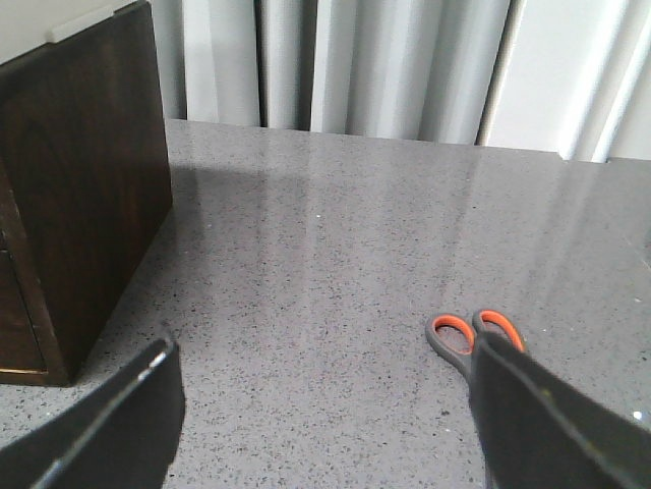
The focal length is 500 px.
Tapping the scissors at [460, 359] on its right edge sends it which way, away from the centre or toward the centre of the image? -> Toward the centre
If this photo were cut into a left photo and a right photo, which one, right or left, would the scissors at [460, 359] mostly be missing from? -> Left
